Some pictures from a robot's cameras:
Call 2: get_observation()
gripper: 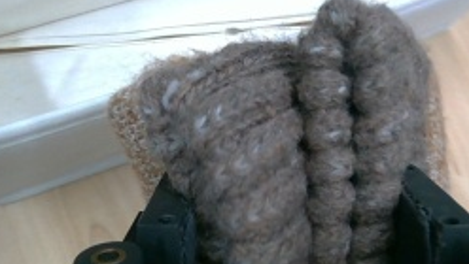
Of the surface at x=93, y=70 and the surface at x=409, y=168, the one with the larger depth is the surface at x=93, y=70.
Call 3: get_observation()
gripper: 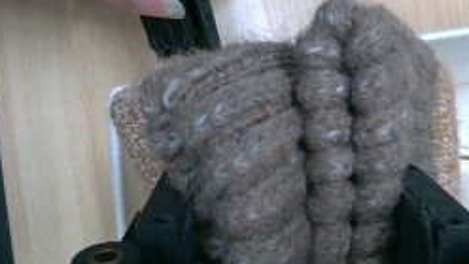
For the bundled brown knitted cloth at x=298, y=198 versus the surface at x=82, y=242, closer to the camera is the bundled brown knitted cloth at x=298, y=198.
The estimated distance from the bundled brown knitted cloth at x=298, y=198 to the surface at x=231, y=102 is 0.02 meters.
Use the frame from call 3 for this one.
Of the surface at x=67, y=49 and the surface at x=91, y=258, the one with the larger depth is the surface at x=67, y=49.
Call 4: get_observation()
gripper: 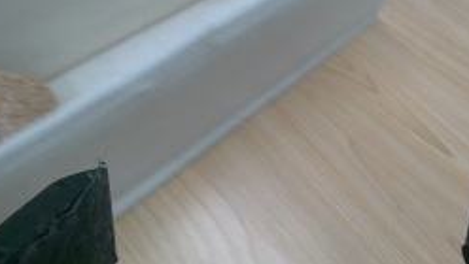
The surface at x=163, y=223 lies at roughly 0.25 meters from the camera.
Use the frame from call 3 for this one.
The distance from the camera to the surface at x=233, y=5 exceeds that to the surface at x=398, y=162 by 0.22 meters.
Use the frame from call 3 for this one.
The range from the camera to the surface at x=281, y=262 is 0.07 meters.
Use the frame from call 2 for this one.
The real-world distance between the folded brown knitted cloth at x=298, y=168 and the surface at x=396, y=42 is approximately 0.03 meters.
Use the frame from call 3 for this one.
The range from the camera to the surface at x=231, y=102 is 0.08 meters.
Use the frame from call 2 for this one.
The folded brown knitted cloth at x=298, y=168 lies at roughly 0.08 meters from the camera.
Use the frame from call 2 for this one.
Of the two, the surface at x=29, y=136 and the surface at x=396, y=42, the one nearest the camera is the surface at x=396, y=42.
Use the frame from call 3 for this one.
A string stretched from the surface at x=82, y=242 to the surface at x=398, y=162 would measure 0.22 meters.
